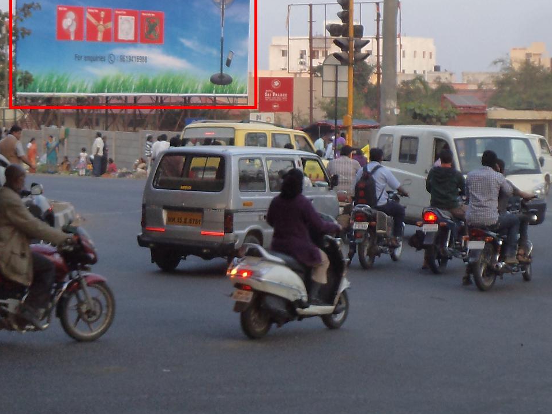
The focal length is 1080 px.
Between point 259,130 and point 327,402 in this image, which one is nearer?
point 327,402

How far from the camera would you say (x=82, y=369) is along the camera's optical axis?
795cm

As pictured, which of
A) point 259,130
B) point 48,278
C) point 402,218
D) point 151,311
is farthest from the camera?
point 259,130

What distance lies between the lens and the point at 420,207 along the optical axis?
61.9ft

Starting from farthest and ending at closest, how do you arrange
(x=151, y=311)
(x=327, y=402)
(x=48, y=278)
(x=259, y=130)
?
(x=259, y=130) → (x=151, y=311) → (x=48, y=278) → (x=327, y=402)

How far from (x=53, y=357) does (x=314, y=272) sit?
2.42 m

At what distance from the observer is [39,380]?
755cm

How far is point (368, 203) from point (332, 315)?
5348mm

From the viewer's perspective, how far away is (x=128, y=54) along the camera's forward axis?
1883 inches

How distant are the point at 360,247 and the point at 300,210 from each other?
5.69 m

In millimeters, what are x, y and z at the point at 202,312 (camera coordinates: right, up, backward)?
(-742, -1057, -10921)

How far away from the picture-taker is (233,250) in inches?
525

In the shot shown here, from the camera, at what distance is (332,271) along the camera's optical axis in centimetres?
988

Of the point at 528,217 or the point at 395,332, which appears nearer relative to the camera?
the point at 395,332

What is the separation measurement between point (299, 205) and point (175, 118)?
43905mm

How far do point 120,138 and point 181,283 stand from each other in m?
31.0

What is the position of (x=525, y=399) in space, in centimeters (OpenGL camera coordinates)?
(165, -127, -737)

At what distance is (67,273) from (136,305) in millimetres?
2393

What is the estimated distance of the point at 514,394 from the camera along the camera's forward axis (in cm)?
750

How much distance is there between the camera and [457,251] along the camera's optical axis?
45.4 ft

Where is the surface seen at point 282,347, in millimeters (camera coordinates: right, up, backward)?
(55, -1175, -9169)

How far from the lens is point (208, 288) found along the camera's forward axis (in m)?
12.9
